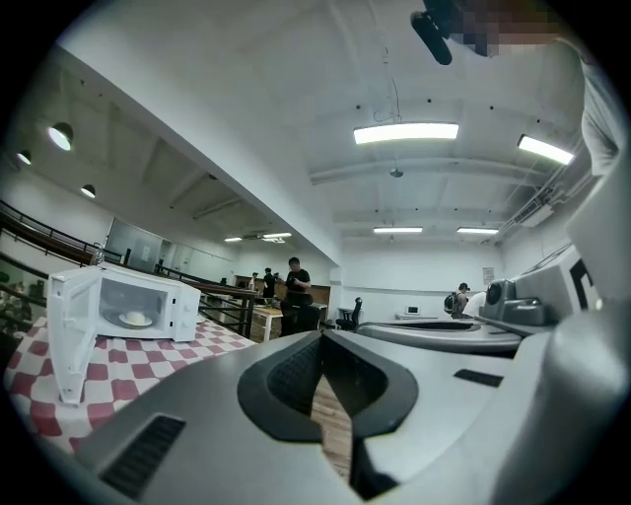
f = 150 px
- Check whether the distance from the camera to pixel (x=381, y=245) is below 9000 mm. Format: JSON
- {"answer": true}
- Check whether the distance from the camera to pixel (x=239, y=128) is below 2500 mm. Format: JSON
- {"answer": true}
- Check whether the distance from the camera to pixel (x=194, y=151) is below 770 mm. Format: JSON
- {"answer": false}
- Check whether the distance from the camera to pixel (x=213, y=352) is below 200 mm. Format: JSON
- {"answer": false}
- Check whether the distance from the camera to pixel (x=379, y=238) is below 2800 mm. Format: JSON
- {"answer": false}
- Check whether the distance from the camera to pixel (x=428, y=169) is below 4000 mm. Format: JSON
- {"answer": true}
